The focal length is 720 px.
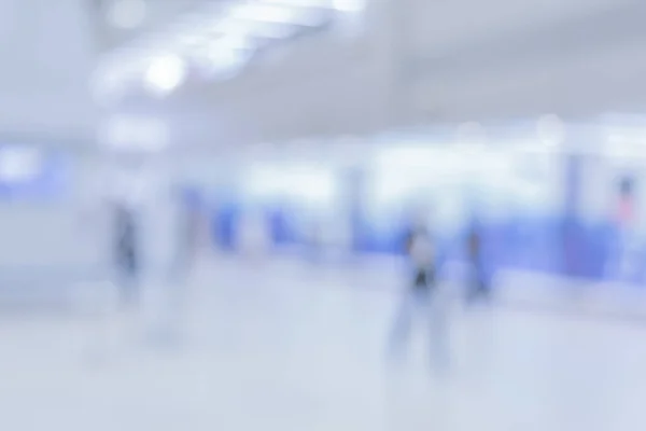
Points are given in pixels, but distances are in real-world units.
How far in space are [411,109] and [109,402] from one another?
8644 millimetres

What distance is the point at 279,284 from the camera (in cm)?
1861

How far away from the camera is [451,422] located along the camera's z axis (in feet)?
19.6

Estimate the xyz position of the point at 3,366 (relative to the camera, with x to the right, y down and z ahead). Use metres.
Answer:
(-3.73, 1.77, 8.38)

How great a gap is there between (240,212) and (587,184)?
1529 cm

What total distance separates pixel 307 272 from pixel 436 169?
5.30m

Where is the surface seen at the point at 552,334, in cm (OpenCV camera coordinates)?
(355, 184, 1108)

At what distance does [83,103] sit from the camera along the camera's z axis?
1401 cm

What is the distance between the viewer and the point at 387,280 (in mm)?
18703

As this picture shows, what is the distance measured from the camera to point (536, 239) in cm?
1565

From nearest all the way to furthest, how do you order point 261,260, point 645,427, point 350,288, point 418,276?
point 645,427
point 418,276
point 350,288
point 261,260

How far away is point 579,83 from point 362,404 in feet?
20.2

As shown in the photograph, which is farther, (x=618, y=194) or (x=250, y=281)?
(x=250, y=281)

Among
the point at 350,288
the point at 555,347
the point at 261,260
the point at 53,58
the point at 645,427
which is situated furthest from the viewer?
the point at 261,260

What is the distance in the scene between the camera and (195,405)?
21.3 ft

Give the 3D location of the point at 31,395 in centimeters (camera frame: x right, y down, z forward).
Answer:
(-281, 174, 693)

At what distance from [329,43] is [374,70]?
2291 mm

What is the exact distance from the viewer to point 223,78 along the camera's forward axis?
2103cm

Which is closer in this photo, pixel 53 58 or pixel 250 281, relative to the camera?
pixel 53 58

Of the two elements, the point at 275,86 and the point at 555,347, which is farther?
the point at 275,86

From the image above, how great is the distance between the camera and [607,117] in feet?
36.1

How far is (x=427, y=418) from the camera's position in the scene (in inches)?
240

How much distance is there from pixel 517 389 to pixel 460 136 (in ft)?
25.6
